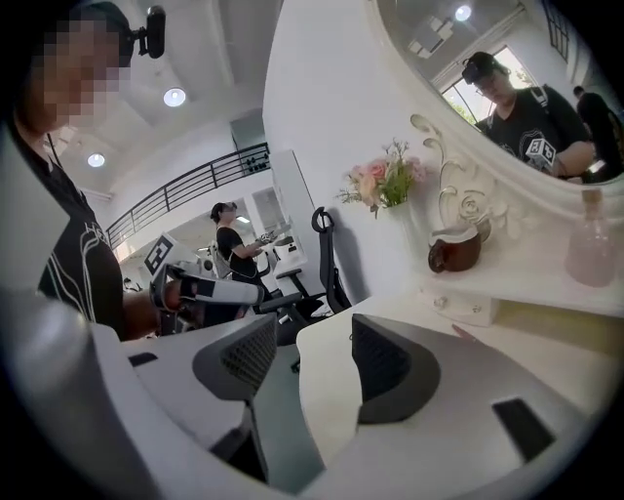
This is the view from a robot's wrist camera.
farther from viewpoint the point at (417,178) vs the point at (186,173)	the point at (186,173)
farther from viewpoint the point at (444,269) vs the point at (190,229)	the point at (190,229)
farther from viewpoint the point at (259,130) vs the point at (311,337)	the point at (259,130)
line length the point at (444,269) to the point at (259,130)	4.921m
the point at (317,312) depth	1.013m
dist the point at (190,229) to the point at (186,173)	1.474m
